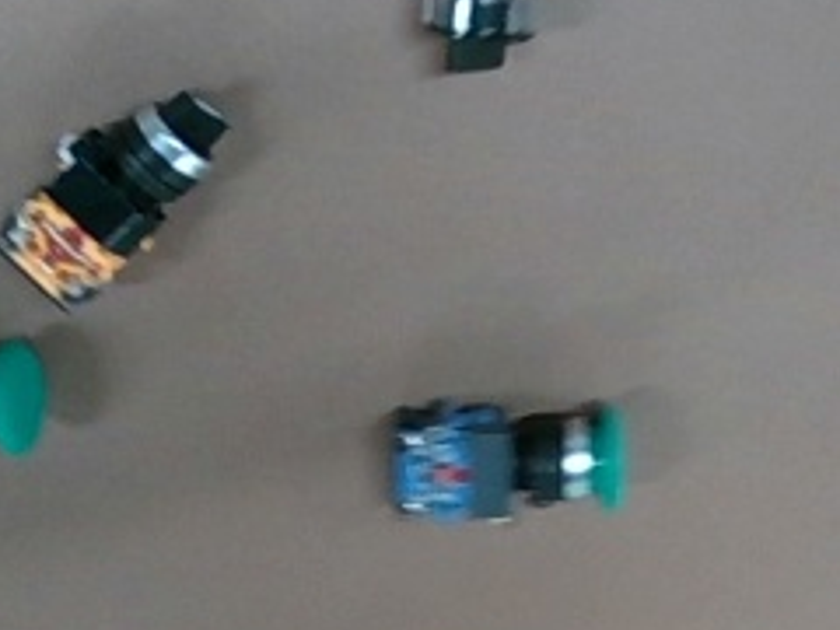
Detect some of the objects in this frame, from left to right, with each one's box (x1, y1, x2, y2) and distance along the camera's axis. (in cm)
- black plastic part: [46, 91, 228, 256]; 41.8 cm
- black plastic part: [444, 35, 508, 74]; 41.8 cm
- black plastic part: [511, 413, 567, 508]; 47.0 cm

